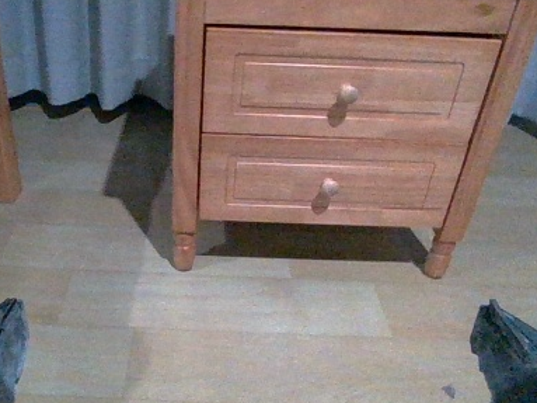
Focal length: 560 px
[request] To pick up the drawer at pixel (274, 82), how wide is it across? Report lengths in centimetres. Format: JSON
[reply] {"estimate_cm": 13.4}
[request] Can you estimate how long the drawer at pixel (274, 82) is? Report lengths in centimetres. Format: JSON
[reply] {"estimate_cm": 35.5}
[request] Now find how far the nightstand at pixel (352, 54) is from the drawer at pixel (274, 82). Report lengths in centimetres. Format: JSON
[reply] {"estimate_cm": 10.2}
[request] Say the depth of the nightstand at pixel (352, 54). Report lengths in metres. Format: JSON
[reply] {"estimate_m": 0.692}
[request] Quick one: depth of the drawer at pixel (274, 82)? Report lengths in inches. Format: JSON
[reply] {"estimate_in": 28.0}
